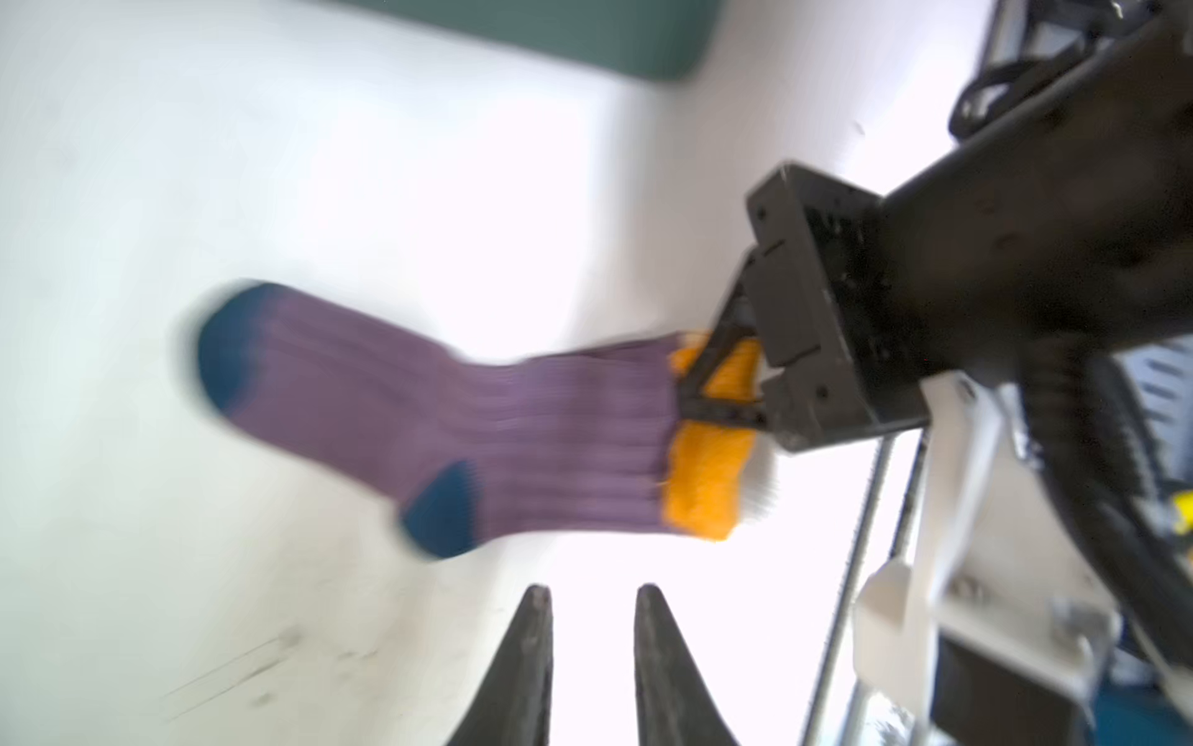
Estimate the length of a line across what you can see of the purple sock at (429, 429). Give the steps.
True size: about 24.8 cm
Opposite edges: (212, 401), (666, 460)
Apparent size = sqrt((666 - 212)^2 + (460 - 401)^2) = 458 px
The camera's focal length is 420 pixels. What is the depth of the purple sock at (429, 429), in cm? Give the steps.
Distance = focal length * true size / apparent size = 420 * 24.8 / 458 = 22.7 cm
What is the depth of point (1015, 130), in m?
0.09
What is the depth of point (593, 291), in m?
0.22
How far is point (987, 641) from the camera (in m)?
0.10
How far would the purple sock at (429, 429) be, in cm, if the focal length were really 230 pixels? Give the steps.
Distance = focal length * true size / apparent size = 230 * 24.8 / 458 = 12.5 cm
